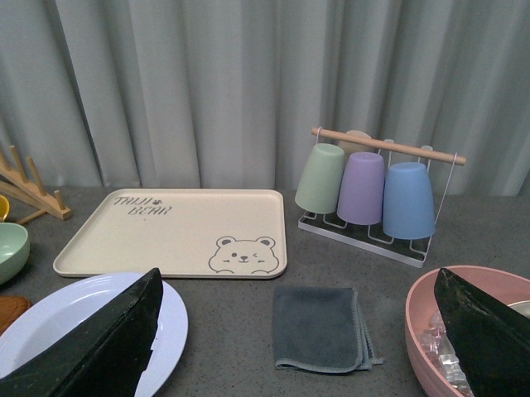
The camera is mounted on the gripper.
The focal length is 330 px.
the pink bowl at x=510, y=289 distance along gripper axis: 213 mm
finger alignment to the pink bowl at x=510, y=289: right by 285 mm; down by 217 mm
fingers to the grey cloth at x=320, y=335 forward along the tool axis: 205 mm
the grey cloth at x=320, y=335 left or right of hand: right
wrist image vertical delta from the gripper's centerline to the grey cloth at x=320, y=335: down by 290 mm
